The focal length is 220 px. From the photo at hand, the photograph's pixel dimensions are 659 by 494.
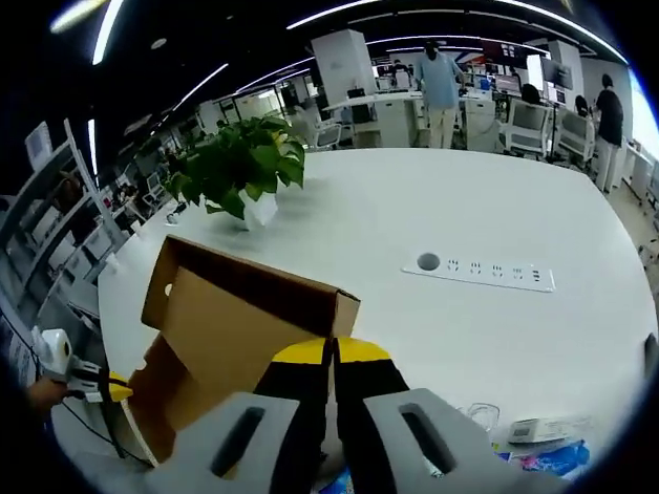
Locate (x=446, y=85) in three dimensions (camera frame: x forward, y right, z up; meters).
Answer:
(1.572, 1.198, 1.646)

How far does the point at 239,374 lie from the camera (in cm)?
17.4

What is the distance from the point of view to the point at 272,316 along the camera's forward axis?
0.608ft

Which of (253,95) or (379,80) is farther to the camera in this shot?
(253,95)

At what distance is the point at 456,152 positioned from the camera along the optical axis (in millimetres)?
649

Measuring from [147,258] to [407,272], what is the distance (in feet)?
3.12

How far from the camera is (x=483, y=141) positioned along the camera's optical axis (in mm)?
1935

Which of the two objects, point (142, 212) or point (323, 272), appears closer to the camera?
point (323, 272)

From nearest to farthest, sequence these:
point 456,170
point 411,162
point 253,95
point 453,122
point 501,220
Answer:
point 501,220, point 456,170, point 411,162, point 453,122, point 253,95

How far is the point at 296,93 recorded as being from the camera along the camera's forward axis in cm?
486.1

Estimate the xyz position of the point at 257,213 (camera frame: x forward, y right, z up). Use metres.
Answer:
(0.564, -0.192, 0.089)

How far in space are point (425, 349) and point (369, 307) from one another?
4.25 inches

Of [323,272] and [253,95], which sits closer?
[323,272]

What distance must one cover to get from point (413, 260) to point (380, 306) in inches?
4.24

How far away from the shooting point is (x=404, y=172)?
616 mm

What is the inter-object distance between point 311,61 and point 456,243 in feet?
19.95

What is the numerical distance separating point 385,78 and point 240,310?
5.39 meters

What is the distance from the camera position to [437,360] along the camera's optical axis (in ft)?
0.77

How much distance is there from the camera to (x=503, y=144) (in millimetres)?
1539

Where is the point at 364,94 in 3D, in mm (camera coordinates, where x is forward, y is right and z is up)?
(3983, 769, 3338)

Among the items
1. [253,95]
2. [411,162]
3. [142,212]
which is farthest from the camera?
[253,95]

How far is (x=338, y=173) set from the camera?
71.8cm

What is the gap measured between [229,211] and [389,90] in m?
5.09
